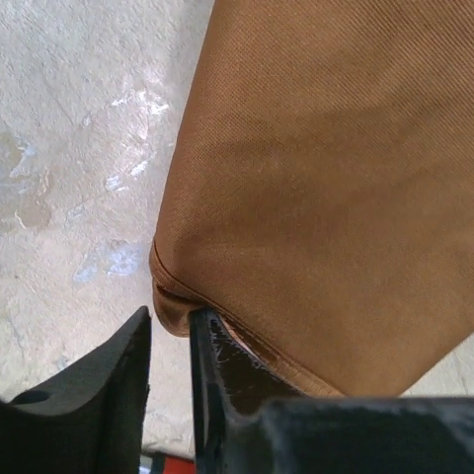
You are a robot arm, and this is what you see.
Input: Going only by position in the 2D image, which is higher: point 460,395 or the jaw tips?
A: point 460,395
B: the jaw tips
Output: B: the jaw tips
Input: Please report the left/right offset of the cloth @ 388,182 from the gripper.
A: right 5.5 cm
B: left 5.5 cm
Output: A: right 5.5 cm
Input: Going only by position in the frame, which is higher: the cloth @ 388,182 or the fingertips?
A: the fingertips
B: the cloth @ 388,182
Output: B: the cloth @ 388,182
